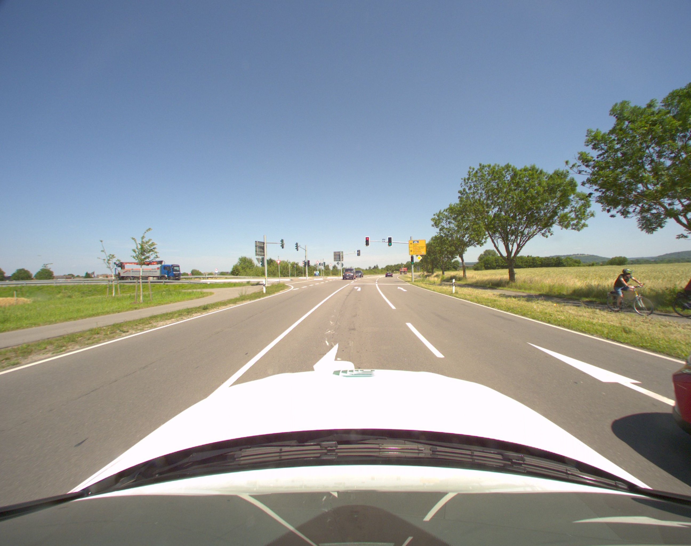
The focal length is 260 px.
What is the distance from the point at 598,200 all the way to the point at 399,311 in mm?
12509

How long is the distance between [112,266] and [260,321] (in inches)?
937

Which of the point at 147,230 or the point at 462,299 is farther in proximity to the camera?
the point at 147,230

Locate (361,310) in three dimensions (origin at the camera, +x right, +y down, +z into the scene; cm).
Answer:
(43, 149, 999)

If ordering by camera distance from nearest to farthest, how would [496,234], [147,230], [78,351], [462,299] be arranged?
1. [78,351]
2. [462,299]
3. [147,230]
4. [496,234]

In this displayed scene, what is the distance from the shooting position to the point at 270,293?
59.8 ft

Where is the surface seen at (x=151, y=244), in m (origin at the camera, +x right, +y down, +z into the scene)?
(-12.90, -1.72, 16.79)

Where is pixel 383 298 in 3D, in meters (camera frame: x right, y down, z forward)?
(1.83, 1.48, 14.18)

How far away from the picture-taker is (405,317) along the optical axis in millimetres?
8302

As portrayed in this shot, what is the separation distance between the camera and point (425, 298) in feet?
46.5

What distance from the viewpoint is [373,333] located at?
20.6 ft

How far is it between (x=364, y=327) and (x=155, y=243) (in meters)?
17.1

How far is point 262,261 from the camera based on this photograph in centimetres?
3161

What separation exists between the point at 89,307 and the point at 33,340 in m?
10.8

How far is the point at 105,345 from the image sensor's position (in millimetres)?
5594

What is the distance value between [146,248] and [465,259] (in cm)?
3835

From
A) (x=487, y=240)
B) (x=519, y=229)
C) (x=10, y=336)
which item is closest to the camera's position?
(x=10, y=336)

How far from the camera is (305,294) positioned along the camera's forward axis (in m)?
17.4

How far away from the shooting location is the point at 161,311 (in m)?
12.3

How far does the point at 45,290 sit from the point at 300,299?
148 ft

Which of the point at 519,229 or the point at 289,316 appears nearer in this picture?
the point at 289,316

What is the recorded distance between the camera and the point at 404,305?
1130 centimetres

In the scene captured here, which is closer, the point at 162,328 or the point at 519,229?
the point at 162,328
